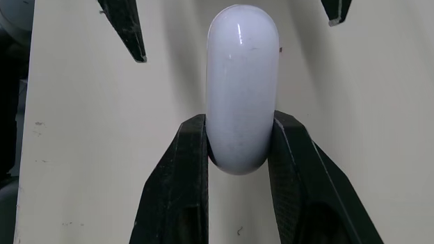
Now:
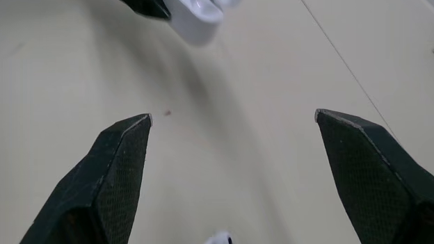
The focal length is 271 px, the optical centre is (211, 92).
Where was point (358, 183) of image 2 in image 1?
on the gripper
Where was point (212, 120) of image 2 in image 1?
[322, 60]
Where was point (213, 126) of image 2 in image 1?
[323, 69]
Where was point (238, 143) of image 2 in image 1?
[356, 97]
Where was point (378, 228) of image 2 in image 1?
on the gripper
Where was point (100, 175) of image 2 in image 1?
on the gripper
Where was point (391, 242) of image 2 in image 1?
on the gripper
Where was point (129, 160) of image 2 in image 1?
on the gripper
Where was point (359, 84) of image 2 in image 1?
out of view
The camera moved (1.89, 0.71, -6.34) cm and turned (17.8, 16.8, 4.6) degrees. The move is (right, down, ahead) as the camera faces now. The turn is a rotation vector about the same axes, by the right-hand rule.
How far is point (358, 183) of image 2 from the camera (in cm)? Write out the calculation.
Same point in image 1: it moves with the camera, so can't triangulate
Depth ≈ 7.4 cm
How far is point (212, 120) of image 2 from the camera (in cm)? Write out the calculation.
Same point in image 1: (322, 60)
Lens distortion: small
With the camera's turn undone = (322, 60) rotated by (-17.8, -16.8, -4.6) degrees = (238, 140)
Disparity in x = 238 − 212 = 26 px
Pixels from centre = 238 − 211 = 27 px
Depth = (focal length × move right − pixels from centre × move ahead) ÷ disparity = (271 × 1.89 − 27 × (-6.34)) ÷ 26 = (512.19 − (-171.18)) ÷ 26 = 683.37 ÷ 26 = 26.3 cm
